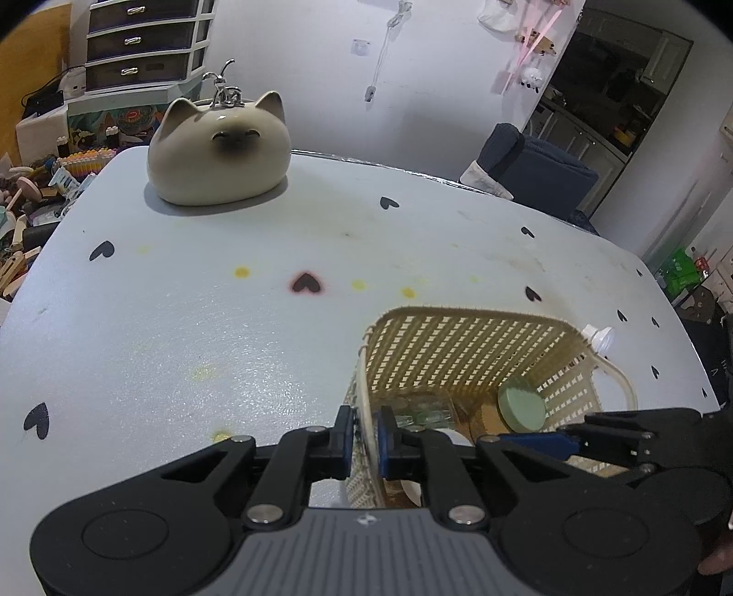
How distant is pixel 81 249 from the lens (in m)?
0.258

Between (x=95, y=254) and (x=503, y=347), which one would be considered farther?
(x=95, y=254)

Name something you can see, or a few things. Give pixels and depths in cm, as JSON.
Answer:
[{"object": "cream lattice basket", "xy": [463, 339], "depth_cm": 21.5}]

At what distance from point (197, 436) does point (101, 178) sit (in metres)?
0.398

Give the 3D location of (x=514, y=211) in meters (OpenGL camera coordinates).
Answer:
(0.275, 0.227, -0.556)

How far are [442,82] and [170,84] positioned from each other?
840 mm

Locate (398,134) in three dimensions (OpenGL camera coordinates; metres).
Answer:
(0.120, 0.704, -1.050)

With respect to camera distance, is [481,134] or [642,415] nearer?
[642,415]

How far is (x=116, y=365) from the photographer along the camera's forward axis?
0.693 ft

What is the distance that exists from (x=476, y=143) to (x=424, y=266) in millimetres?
1021

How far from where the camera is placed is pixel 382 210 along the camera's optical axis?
1.392ft

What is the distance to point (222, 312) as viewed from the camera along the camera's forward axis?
0.881 feet

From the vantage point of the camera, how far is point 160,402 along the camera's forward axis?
209 millimetres

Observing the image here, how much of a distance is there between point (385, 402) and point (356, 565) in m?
0.187

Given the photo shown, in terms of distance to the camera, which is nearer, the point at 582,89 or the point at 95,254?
the point at 95,254

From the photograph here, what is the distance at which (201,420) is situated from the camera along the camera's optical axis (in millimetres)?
212

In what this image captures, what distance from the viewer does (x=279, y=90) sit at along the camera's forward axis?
866mm

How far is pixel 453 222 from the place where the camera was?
459 millimetres
